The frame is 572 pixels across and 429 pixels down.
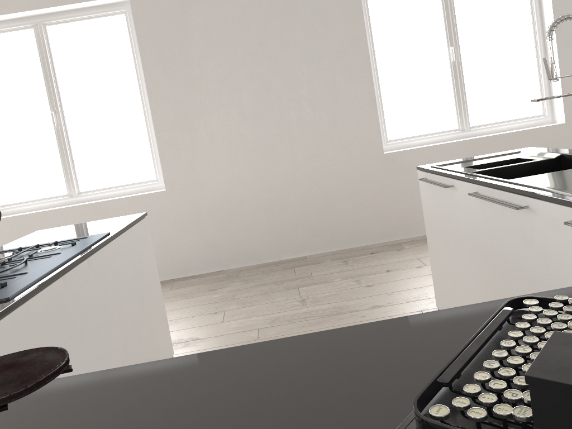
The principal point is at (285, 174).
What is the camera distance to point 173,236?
15.0 ft

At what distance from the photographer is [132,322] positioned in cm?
208

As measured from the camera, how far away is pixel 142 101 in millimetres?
4643

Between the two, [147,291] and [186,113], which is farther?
[186,113]

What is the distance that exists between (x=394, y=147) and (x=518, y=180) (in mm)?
3023

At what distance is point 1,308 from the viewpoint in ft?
3.86

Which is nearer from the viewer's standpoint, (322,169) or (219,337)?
(219,337)

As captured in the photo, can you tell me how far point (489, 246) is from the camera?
6.17 ft

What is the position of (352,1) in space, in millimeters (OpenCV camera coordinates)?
(605, -1567, 4472)

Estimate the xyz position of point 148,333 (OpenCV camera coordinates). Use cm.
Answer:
(-63, 73, 227)

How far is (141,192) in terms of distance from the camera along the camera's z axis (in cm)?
472

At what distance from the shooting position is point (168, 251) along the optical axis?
4.59 m

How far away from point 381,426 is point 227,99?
4159 mm

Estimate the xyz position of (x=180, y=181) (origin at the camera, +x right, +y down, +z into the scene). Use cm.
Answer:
(-97, 6, 455)

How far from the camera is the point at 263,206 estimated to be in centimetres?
459

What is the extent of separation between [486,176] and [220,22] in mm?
3186

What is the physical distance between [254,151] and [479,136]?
2.19 metres

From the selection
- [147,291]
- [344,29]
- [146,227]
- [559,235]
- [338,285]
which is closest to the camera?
[559,235]

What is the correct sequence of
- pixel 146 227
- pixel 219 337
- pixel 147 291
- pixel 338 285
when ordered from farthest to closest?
pixel 338 285 > pixel 219 337 > pixel 146 227 > pixel 147 291

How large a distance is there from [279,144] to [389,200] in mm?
1158

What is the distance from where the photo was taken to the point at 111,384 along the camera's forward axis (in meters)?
0.69

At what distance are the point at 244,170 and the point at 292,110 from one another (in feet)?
2.29
